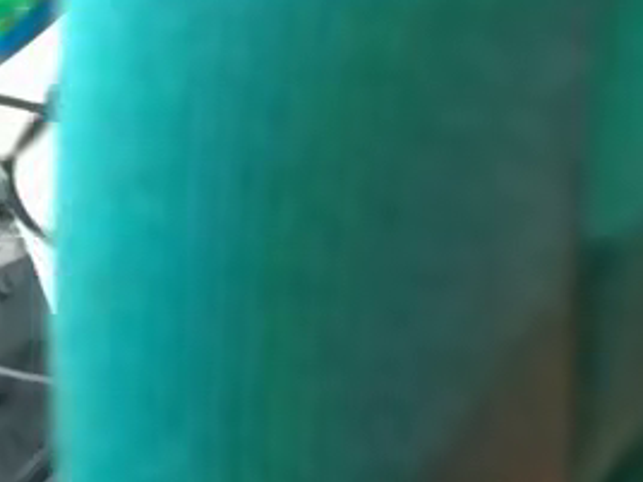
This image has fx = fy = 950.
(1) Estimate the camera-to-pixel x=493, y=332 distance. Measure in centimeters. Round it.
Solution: I'd estimate 5 cm.
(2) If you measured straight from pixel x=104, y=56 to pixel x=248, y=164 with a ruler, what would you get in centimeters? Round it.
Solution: Roughly 1 cm in a straight line.
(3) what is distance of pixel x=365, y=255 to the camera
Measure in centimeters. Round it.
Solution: Its depth is about 5 cm.
